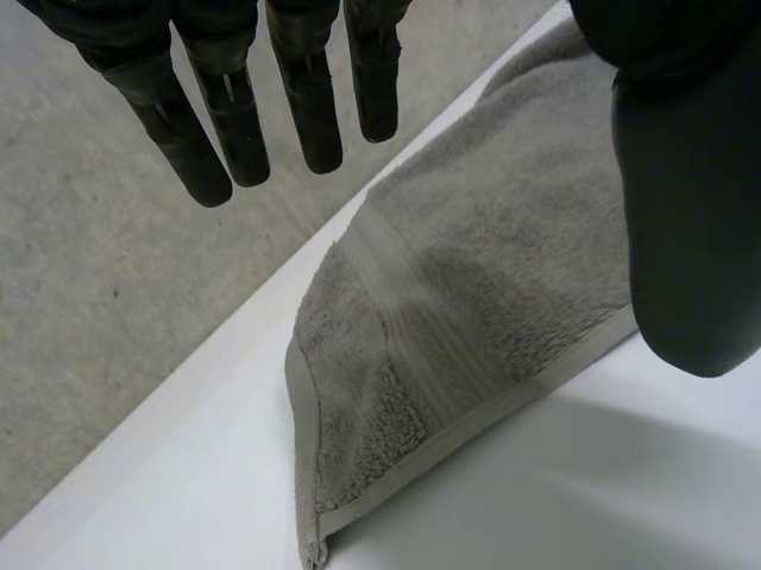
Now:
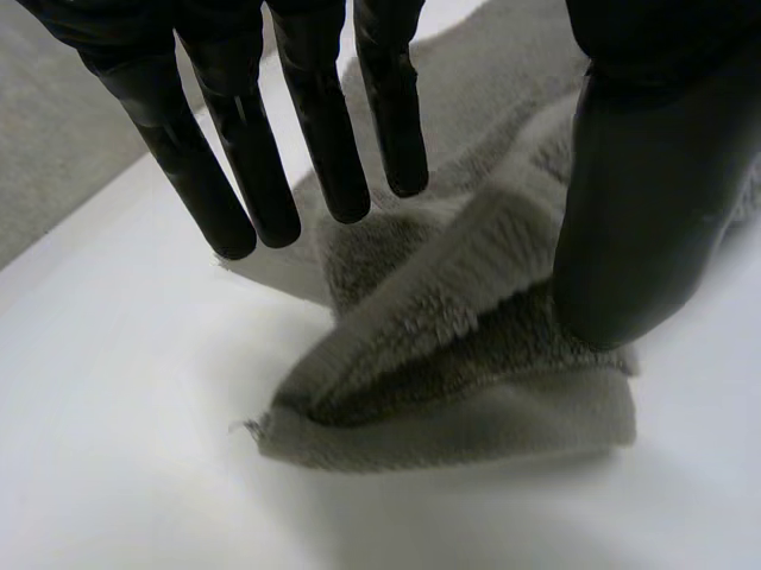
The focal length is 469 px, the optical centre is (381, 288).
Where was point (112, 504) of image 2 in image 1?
out of view
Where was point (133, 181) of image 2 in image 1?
[265, 302]
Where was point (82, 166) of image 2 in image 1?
[211, 291]
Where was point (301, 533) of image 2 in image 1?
out of view
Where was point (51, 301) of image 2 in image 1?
[166, 479]
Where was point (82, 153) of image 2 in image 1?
[211, 277]
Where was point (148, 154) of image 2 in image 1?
[279, 270]
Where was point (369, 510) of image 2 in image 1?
out of view
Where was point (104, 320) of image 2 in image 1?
[230, 533]
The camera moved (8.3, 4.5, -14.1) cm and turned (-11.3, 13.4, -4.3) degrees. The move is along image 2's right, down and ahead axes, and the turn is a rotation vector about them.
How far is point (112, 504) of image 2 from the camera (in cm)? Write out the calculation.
In image 1: out of view, so can't triangulate
Depth: about 24.8 cm
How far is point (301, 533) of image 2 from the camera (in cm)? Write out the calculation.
In image 1: out of view, so can't triangulate
Depth: about 20.7 cm
